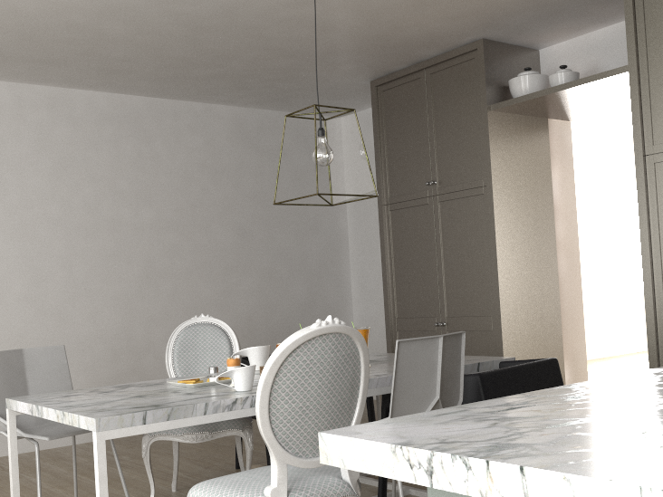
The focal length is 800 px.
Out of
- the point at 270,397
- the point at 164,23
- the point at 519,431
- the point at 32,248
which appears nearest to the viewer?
the point at 519,431

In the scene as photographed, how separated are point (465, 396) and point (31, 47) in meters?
3.26

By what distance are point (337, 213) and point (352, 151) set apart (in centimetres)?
342

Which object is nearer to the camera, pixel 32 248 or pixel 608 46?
pixel 608 46

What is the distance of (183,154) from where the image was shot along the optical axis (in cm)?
591

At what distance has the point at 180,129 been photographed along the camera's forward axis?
5.91 metres

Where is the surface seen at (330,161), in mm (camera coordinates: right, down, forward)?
(-5, -351, 3262)

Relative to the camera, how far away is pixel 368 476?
150 inches

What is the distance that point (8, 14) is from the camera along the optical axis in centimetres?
403

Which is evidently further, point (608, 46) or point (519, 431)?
point (608, 46)

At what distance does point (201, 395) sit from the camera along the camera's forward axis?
2.62 m

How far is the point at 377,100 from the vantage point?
5.69 metres

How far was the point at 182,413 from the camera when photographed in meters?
2.37

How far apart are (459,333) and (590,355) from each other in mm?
6607

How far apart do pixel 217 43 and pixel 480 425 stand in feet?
13.4

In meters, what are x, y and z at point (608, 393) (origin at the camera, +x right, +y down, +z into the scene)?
(0.39, 0.20, 1.13)

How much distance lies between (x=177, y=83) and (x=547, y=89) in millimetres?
2453

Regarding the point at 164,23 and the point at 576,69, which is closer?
the point at 164,23

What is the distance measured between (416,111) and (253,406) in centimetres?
331

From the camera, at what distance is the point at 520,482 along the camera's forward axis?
2.33 ft

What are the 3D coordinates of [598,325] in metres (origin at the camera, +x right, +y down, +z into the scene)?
(2.95, 0.85, 8.85)

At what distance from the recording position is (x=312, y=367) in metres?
2.06

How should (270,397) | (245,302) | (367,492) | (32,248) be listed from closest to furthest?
(270,397) < (367,492) < (32,248) < (245,302)
